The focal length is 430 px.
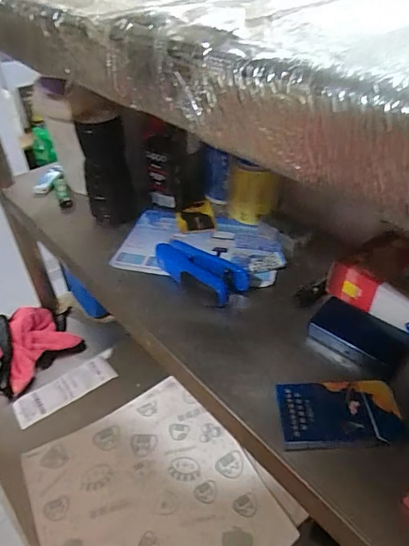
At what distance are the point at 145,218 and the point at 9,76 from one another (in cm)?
105.4

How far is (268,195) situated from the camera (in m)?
0.57

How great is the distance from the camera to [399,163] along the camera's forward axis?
0.478 ft

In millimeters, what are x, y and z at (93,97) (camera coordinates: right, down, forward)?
(-131, -206, 499)

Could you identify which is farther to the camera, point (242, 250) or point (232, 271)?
point (242, 250)

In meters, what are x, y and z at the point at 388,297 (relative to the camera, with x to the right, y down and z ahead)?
(0.184, 0.024, 0.425)

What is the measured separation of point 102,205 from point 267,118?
0.42 meters

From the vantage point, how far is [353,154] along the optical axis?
159 millimetres

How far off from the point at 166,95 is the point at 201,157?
392mm

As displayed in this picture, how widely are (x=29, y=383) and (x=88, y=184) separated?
0.37m

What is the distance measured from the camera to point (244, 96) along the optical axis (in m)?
0.19

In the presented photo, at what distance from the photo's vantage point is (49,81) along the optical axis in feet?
1.66

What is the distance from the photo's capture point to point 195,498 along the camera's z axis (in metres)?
0.56

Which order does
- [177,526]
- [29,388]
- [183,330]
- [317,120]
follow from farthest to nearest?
[29,388]
[177,526]
[183,330]
[317,120]

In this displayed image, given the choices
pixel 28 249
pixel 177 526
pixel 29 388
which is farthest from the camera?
pixel 28 249

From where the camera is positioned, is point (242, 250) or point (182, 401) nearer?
point (242, 250)

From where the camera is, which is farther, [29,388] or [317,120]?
[29,388]

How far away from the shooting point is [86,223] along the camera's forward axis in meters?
0.60

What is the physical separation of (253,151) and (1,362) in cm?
70.5

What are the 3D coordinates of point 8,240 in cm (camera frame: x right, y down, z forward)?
(-56.1, -9.3, 121.7)

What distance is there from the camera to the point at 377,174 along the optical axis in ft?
0.51

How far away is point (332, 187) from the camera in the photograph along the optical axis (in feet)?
0.57

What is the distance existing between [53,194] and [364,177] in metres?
0.58
